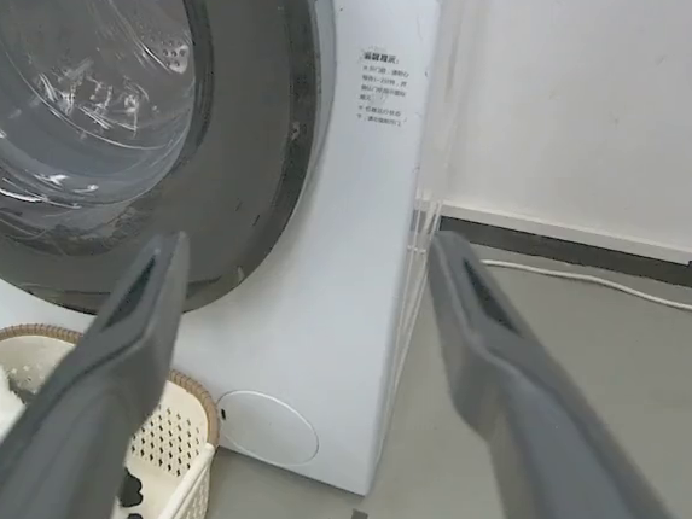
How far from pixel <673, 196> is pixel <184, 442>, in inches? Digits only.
30.3
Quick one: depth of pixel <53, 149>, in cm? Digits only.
52.7
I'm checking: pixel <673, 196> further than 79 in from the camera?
No.
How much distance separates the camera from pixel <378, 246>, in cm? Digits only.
44.2
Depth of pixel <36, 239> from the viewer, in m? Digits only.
0.490
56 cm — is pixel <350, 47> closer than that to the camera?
Yes.
